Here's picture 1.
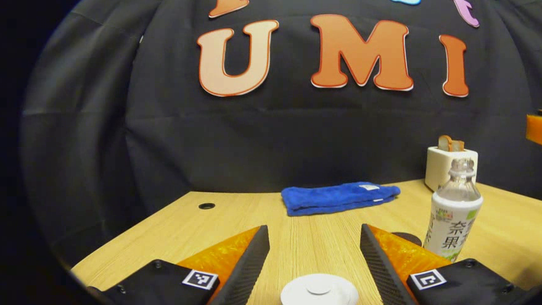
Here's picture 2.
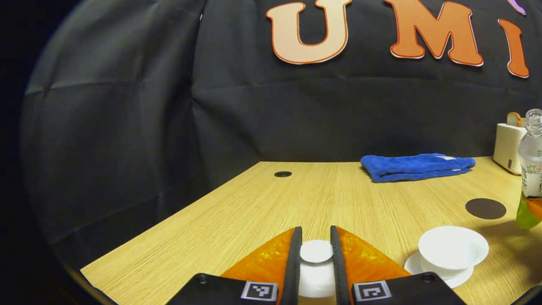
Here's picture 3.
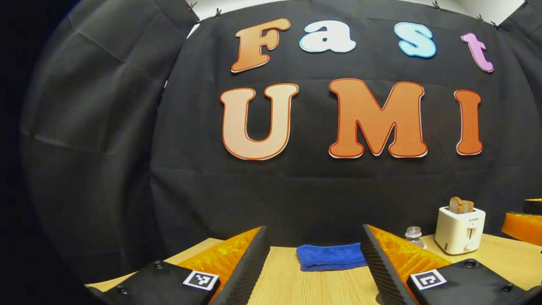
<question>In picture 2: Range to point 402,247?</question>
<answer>About 0.202 meters from the camera.</answer>
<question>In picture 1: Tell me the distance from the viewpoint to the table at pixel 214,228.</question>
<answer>The depth is 0.447 meters.</answer>
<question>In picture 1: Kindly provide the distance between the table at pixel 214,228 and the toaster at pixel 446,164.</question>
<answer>Roughly 0.645 meters.</answer>
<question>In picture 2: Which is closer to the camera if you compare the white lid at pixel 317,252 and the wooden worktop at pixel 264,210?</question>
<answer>That would be the white lid.</answer>
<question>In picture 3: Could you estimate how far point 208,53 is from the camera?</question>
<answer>Depth: 0.760 meters.</answer>
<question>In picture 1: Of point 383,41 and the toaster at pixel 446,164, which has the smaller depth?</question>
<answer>The toaster at pixel 446,164 is nearer the lens.</answer>
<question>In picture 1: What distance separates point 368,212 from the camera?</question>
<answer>The camera is 0.449 meters from point 368,212.</answer>
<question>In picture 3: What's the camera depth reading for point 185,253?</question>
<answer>Depth: 0.544 meters.</answer>
